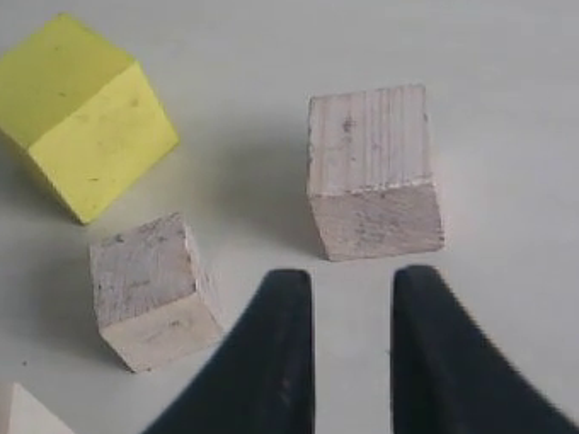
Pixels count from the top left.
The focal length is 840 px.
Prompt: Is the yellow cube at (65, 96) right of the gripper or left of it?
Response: left

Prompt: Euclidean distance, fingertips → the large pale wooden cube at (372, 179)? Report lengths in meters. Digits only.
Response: 0.199

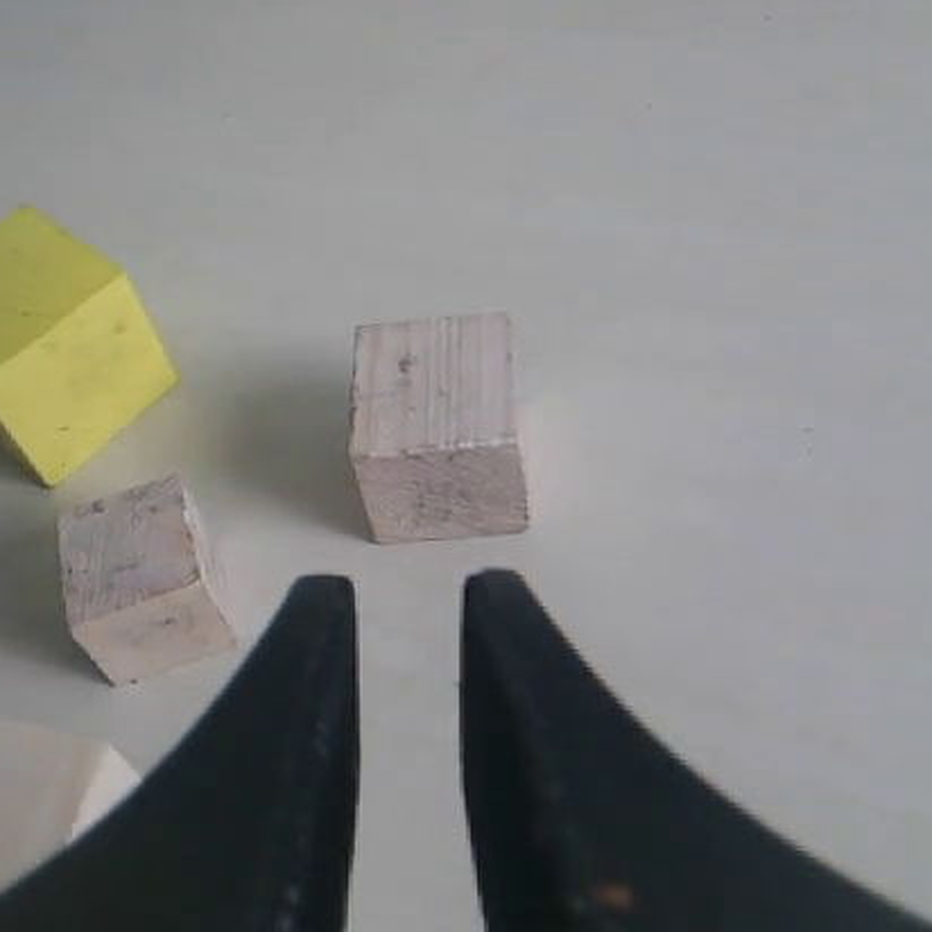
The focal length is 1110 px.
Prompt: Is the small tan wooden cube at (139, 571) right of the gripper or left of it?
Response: left

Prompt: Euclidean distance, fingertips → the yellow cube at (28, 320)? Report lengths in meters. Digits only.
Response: 0.277

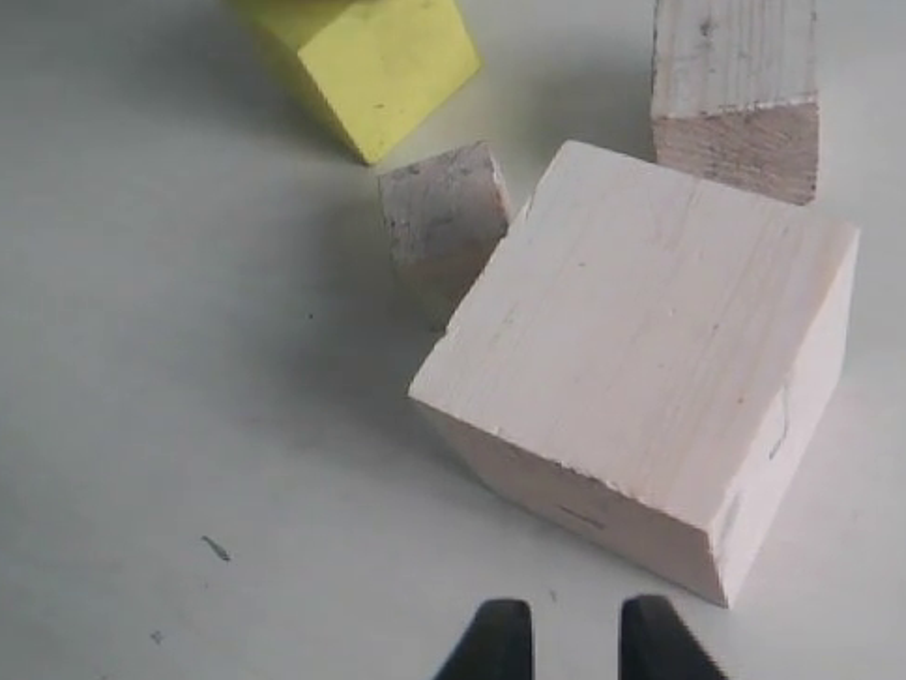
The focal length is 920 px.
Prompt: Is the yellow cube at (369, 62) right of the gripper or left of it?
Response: left

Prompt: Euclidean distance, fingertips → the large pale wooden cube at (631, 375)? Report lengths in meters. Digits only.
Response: 0.100

